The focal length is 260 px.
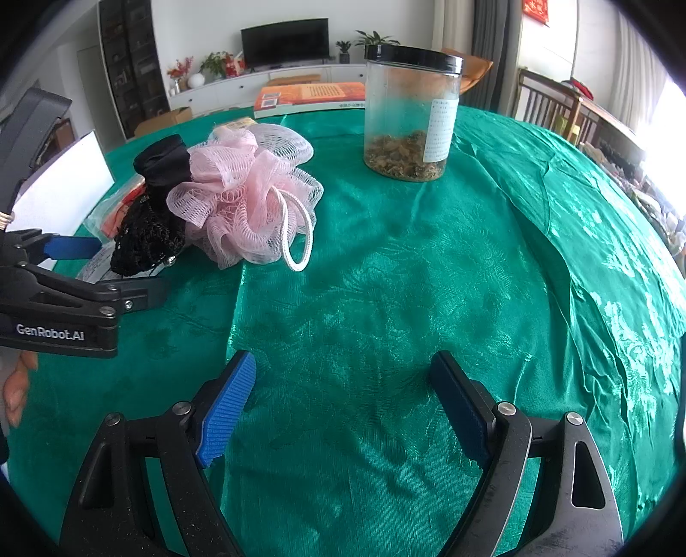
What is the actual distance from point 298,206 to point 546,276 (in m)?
0.175

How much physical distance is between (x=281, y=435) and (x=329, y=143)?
28.4 centimetres

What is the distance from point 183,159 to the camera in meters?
0.107

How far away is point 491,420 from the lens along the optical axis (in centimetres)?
6.4

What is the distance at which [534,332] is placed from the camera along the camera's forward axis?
124 millimetres

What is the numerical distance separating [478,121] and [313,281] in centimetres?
46.0

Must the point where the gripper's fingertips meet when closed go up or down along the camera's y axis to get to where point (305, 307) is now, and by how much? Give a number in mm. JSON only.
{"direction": "up", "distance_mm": 25}

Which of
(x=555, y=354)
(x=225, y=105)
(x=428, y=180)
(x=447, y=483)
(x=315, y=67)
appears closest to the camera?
(x=447, y=483)

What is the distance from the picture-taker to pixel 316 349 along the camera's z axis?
0.411 ft

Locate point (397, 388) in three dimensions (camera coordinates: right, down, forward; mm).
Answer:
(26, 46, 112)

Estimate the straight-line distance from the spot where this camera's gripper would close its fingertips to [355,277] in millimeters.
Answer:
48

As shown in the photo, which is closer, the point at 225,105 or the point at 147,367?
the point at 147,367

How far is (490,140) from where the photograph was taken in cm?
30.7

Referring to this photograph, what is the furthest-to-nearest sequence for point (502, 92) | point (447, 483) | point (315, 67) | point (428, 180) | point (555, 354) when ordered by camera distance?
point (315, 67)
point (502, 92)
point (428, 180)
point (555, 354)
point (447, 483)

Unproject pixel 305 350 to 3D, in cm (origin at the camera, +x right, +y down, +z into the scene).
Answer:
(-1.7, 3.1, 12.5)

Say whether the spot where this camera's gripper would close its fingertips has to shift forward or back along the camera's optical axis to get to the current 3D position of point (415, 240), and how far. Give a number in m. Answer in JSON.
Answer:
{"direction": "forward", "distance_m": 0.040}

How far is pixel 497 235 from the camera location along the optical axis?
0.567 feet

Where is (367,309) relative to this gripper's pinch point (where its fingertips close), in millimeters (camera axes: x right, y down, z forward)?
(14, -24, 9)

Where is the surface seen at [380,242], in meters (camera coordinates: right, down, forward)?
(0.026, -0.028, 0.168)

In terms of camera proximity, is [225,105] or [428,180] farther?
[225,105]

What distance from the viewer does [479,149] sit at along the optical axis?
274 mm

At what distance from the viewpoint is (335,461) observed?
9.3cm

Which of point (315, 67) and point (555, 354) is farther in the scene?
point (315, 67)

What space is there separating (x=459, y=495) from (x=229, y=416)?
0.329 feet

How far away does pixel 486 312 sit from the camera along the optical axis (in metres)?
0.134

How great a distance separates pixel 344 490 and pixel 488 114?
0.659 m

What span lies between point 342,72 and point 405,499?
8.952 feet
